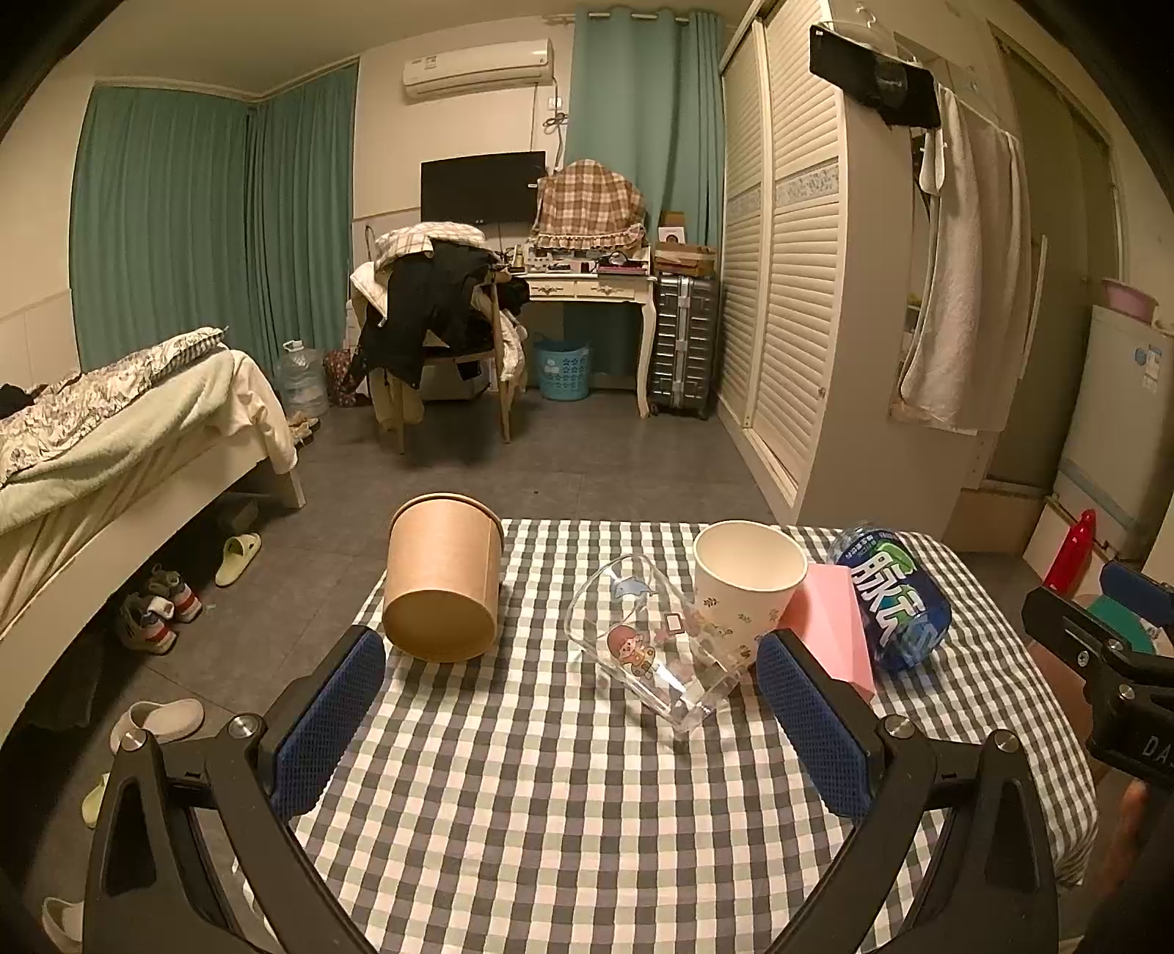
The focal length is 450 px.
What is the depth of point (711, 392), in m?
2.265
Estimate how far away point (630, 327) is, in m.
2.238
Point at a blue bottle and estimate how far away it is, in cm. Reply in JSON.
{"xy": [902, 604], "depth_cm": 22.9}
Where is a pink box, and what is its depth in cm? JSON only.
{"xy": [821, 614], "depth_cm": 23.5}
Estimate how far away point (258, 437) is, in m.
1.128
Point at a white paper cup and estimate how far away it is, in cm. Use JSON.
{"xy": [735, 594], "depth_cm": 22.9}
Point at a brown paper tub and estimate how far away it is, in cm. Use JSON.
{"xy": [446, 538], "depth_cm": 27.4}
